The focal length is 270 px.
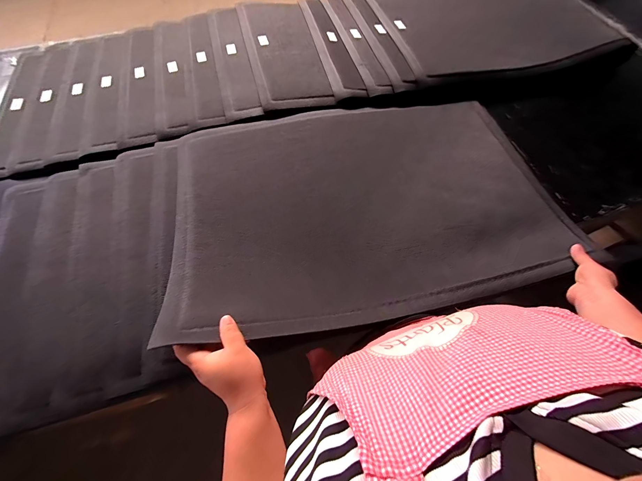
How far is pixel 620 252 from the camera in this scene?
3.800 ft

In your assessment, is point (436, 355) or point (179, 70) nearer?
point (436, 355)

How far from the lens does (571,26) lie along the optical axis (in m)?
1.027

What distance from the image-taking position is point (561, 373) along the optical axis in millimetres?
211

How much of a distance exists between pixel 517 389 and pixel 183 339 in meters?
0.371

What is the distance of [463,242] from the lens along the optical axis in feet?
1.899

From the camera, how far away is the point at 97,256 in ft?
1.901

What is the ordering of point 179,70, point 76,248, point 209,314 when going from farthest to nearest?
1. point 179,70
2. point 76,248
3. point 209,314

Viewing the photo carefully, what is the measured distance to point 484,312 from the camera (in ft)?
1.036

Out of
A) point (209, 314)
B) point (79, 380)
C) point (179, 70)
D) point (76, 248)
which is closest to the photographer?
point (209, 314)

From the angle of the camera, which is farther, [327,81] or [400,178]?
[327,81]

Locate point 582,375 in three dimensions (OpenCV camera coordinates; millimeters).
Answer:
(199, 103, 206)

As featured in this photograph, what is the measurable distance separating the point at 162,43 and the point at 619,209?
4.504ft

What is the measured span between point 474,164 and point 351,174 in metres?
0.338

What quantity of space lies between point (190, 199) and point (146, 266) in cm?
16.7

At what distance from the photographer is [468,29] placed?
3.510 feet

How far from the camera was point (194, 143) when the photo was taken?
67.5cm

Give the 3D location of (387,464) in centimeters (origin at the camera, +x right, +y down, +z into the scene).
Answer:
(4.6, 15.5, 18.7)

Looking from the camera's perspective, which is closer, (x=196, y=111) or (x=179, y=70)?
(x=196, y=111)

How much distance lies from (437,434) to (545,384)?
0.091 meters

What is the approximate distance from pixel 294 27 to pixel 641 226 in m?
1.498

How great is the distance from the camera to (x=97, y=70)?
2.782 ft

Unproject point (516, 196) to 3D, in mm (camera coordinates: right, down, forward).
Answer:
(467, -105, 644)
